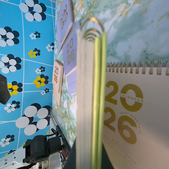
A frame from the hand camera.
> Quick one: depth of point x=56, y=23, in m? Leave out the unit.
0.568
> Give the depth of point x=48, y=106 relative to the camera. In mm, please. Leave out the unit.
713
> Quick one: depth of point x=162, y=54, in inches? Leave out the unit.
4.9
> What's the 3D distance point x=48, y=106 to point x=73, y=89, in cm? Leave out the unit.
45.7
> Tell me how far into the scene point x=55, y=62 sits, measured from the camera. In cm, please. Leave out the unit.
52.7
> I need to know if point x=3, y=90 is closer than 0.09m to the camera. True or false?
false
